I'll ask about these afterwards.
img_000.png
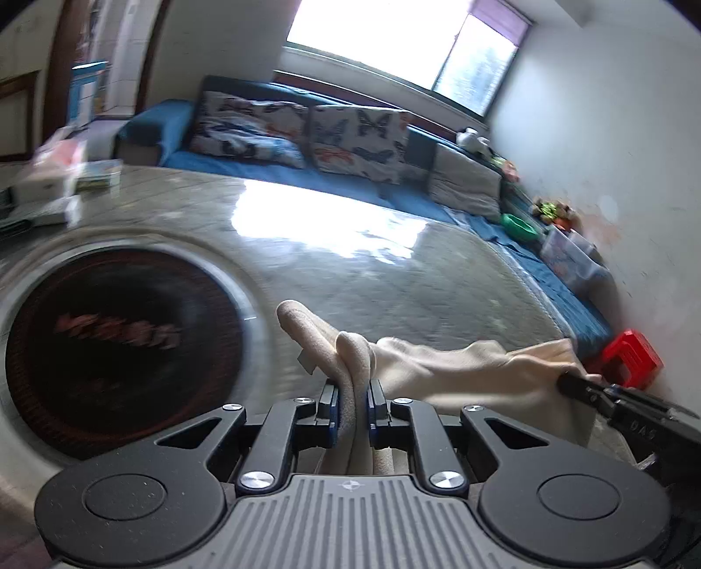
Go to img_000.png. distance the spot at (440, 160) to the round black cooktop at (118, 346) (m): 2.207
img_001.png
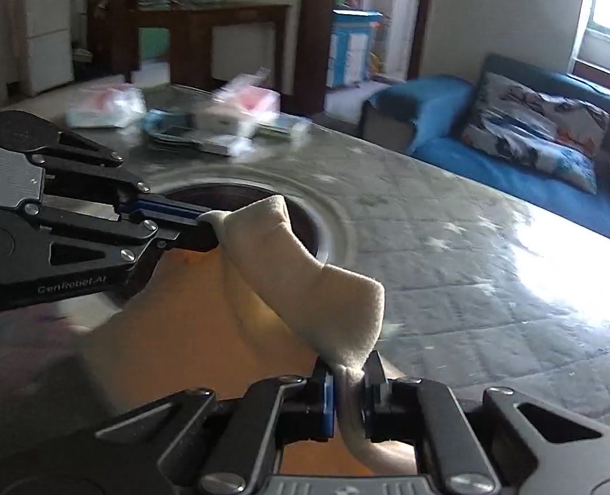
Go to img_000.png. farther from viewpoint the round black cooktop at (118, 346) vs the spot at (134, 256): spot at (134, 256)
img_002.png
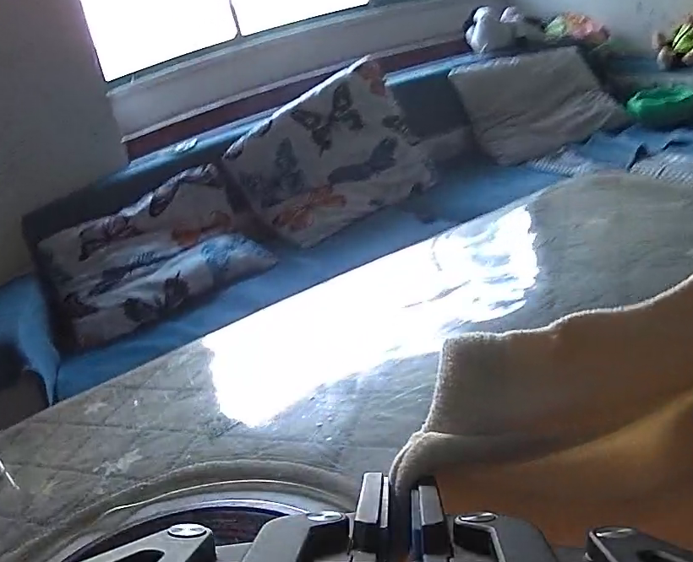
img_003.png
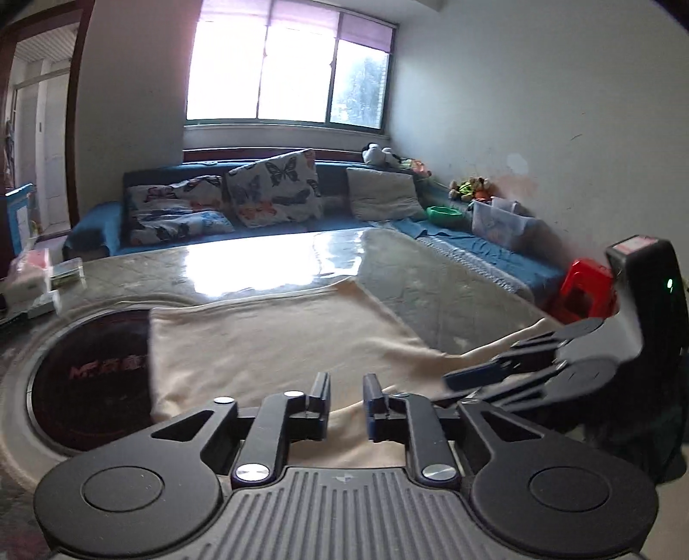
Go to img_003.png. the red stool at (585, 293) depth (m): 1.428
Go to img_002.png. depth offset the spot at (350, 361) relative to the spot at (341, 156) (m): -1.540
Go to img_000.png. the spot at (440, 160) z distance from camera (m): 1.996
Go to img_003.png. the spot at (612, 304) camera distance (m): 1.338
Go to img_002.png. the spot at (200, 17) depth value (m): 2.651
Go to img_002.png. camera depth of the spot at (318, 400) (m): 0.408
